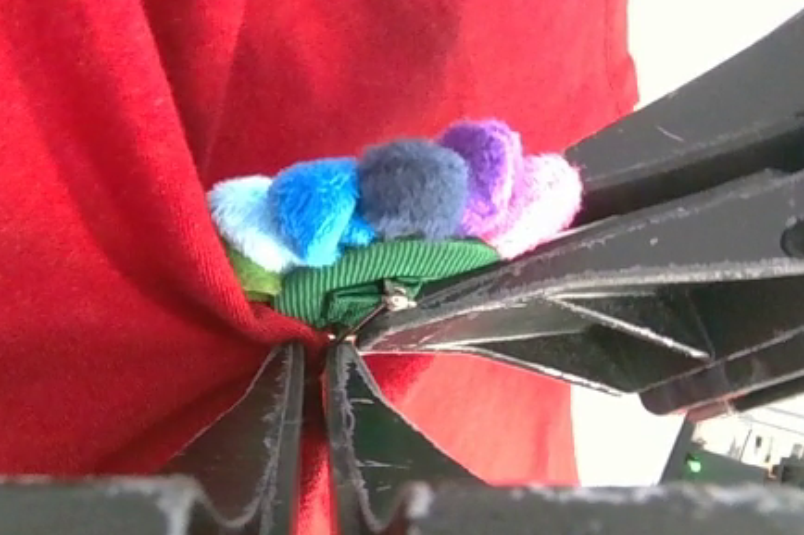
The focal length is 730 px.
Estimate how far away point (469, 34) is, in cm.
19.6
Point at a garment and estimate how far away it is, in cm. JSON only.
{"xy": [0, 91], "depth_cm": 9.7}
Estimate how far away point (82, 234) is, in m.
0.109
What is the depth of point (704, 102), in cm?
13.8
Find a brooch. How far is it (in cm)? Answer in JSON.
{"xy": [389, 193], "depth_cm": 11.4}
